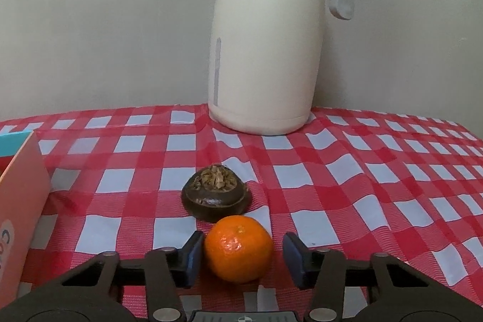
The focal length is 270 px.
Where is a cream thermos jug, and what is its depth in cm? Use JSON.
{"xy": [266, 44], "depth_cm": 22.9}
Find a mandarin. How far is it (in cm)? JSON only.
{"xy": [238, 249], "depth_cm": 12.7}
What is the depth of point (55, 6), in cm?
25.3
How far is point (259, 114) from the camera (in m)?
0.27
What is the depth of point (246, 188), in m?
0.19
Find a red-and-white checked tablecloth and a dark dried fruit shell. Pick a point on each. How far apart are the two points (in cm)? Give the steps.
Red-and-white checked tablecloth: at (387, 183), depth ≈ 23.2 cm
Dark dried fruit shell: at (215, 193), depth ≈ 17.1 cm
Offset across the image ≈ 15.7 cm
Depth offset = 23.2 − 17.1 = 6.1 cm
Distance = √(offset across the image² + depth offset²) = √(15.7² + 6.1²) = 16.8 cm
